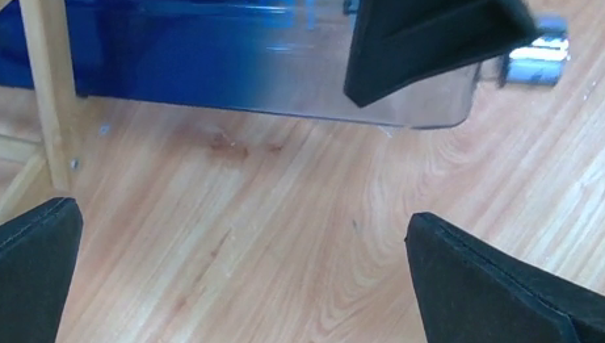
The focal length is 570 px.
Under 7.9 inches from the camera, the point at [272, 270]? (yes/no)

No.

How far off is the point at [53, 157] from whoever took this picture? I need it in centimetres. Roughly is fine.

26 centimetres.

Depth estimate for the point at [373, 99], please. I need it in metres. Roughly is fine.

0.25 metres.

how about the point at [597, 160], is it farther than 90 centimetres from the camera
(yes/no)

No.

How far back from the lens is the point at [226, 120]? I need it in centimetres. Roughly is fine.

36 centimetres.

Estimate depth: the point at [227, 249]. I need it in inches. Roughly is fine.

14 inches.

